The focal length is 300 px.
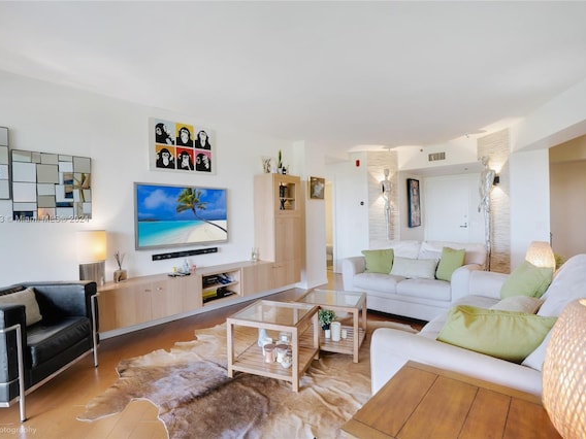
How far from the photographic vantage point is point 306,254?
5.05 meters

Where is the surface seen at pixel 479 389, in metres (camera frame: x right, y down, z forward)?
(0.63, 0.58, 1.03)

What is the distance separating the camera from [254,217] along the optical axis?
4.54 m

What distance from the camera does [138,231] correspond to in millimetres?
3306

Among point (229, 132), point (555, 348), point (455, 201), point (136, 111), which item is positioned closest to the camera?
point (555, 348)

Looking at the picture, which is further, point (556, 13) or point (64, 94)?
point (64, 94)

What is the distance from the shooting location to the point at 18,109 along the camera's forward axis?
8.45ft

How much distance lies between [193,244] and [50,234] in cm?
147

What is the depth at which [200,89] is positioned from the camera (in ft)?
9.54

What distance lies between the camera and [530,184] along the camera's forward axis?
15.3 feet

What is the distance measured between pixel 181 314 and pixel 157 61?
2779mm

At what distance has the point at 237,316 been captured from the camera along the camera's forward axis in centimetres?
233

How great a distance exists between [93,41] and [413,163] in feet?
18.7

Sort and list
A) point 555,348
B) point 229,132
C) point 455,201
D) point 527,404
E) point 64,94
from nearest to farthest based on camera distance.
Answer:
1. point 555,348
2. point 527,404
3. point 64,94
4. point 229,132
5. point 455,201

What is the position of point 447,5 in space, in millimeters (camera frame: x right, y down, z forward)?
(944, -1314, 1837)

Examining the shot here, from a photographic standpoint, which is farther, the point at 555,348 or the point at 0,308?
the point at 0,308

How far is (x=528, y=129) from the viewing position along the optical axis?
4.18 metres

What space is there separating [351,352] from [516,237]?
3982 mm

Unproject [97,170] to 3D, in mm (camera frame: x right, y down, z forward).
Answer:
(-2045, -512, 3046)

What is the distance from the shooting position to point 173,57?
231cm

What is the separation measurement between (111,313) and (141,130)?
202cm

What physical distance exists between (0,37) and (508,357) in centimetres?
358

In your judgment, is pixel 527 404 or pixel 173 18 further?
pixel 173 18
